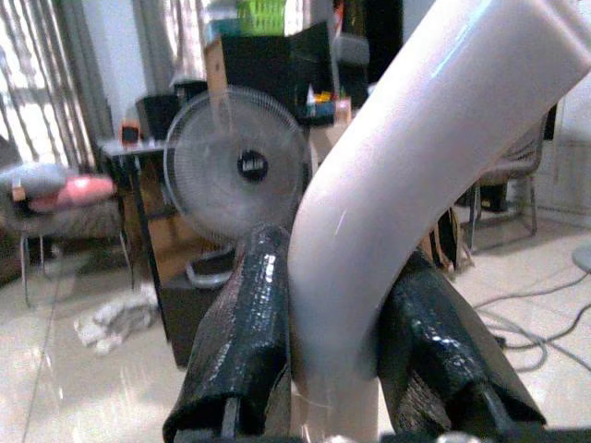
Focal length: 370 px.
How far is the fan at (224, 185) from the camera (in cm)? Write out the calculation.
Actual size ≈ 39.2 cm
Edge pixels: (172, 198), (309, 166)
Size in the image = √((309 - 172)² + (198 - 166)²) = 141 px
Depth = focal length · actual size / size in the image = 370 · 39.2 / 141 = 102.9 cm
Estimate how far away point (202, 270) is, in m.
1.024
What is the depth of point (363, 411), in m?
0.080
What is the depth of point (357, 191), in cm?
6.1
